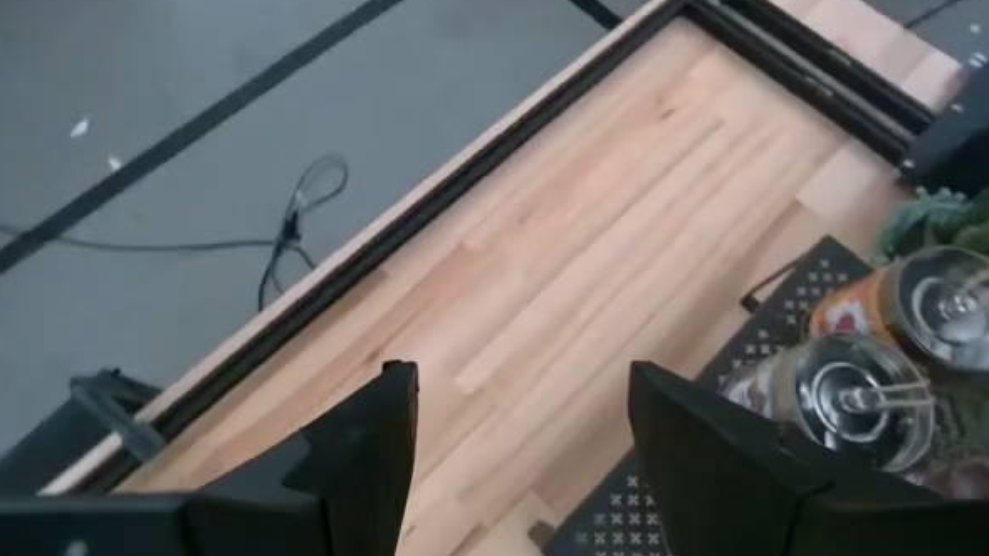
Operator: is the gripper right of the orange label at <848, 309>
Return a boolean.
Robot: False
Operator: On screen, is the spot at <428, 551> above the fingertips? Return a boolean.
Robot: False
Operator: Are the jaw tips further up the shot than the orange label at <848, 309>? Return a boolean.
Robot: False
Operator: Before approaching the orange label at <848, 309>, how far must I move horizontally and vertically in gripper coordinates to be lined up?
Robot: Right by 22.1 cm, down by 6.7 cm
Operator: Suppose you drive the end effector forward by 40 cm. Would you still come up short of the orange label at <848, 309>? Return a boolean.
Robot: False
